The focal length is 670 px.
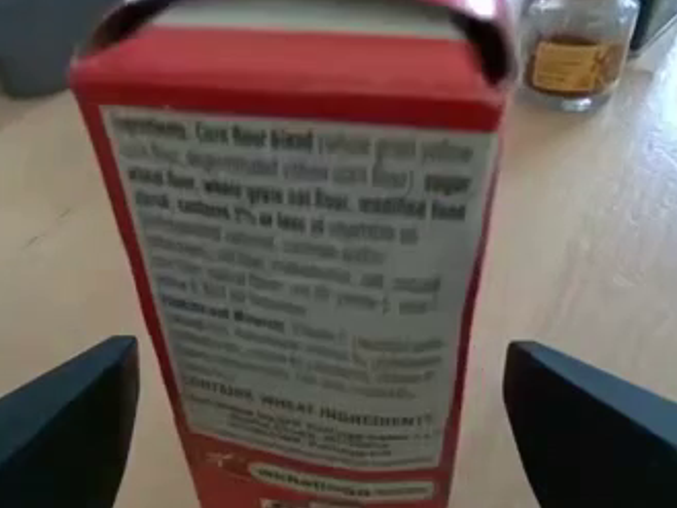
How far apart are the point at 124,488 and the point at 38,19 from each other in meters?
0.219

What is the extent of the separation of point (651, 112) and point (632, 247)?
84mm

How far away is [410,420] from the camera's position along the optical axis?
0.270ft

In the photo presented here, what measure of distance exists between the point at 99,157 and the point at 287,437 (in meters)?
0.047

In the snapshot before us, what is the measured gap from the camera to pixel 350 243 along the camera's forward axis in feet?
0.208

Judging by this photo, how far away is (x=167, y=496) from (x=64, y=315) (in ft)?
0.242

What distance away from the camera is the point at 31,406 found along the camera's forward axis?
74 mm

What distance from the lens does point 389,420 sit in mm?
83

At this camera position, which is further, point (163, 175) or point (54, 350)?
point (54, 350)

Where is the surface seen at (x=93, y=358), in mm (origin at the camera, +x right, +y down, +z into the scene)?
(-35, 15, 91)

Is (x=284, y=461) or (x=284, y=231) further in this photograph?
(x=284, y=461)

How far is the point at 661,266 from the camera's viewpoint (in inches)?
8.32

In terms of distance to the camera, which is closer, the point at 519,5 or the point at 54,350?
the point at 54,350

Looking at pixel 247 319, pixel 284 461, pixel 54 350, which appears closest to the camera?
pixel 247 319

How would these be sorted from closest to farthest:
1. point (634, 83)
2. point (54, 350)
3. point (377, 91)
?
point (377, 91) → point (54, 350) → point (634, 83)

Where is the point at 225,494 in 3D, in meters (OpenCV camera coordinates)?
(-0.019, 0.039, 0.106)

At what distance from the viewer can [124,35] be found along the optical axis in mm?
58

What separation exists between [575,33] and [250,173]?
0.230 meters

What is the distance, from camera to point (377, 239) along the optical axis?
0.063 meters

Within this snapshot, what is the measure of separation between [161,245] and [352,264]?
0.020m

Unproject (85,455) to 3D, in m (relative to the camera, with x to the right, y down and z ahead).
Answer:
(-0.032, 0.025, 0.081)

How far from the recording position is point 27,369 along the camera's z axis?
18.4cm

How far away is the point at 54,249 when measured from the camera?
8.74 inches
